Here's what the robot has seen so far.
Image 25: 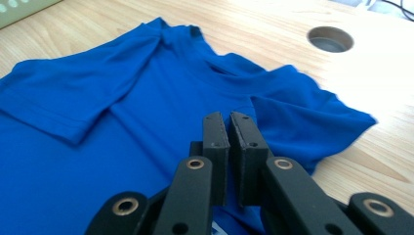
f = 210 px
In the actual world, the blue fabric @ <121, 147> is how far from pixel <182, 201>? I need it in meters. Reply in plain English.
Just about 0.133 metres.
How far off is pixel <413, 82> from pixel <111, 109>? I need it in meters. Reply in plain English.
Looks like 0.280 metres.
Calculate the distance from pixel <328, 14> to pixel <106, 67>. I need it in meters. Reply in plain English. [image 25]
Just about 0.280 metres.
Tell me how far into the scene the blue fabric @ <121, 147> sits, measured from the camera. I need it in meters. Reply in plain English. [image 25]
Roughly 0.171 metres.
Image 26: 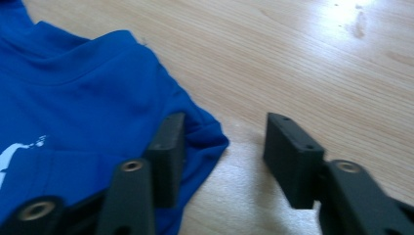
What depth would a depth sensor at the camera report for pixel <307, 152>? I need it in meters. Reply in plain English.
Around 0.066 metres.
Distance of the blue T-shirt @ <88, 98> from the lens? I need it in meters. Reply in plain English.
Maybe 0.111 metres.
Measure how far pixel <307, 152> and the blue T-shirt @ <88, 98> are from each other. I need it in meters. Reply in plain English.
Somewhere around 0.106 metres.
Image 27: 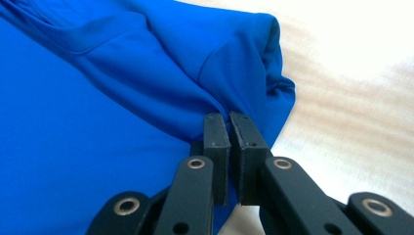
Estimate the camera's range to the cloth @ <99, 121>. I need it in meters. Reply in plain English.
That's 0.107 metres.
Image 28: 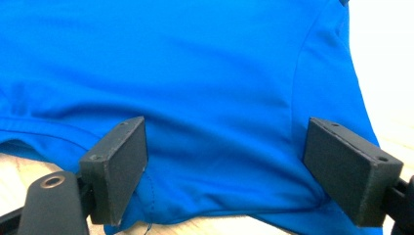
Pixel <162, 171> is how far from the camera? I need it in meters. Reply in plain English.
It's 0.089 metres away.
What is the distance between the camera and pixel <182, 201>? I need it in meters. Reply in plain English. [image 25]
It's 0.054 metres away.
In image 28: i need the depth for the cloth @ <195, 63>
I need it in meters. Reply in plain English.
I'd say 0.120 metres.
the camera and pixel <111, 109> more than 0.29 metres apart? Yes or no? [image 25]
no
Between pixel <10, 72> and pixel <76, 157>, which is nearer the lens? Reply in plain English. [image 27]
Looks like pixel <76, 157>.
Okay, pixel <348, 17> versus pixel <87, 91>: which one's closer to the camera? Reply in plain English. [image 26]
Pixel <87, 91> is closer to the camera.
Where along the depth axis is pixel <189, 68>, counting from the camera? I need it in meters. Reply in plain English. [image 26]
0.136 metres.
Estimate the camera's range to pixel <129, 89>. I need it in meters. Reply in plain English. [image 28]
The depth is 0.110 metres.
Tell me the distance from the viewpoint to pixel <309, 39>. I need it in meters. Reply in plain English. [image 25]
I'd say 0.249 metres.
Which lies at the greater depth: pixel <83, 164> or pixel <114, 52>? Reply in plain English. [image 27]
Looks like pixel <114, 52>.
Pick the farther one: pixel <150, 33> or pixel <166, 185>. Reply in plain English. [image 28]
Pixel <150, 33> is the farther one.
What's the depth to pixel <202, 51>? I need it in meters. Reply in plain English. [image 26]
0.144 metres from the camera.
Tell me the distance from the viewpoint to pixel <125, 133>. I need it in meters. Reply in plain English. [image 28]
It's about 0.077 metres away.
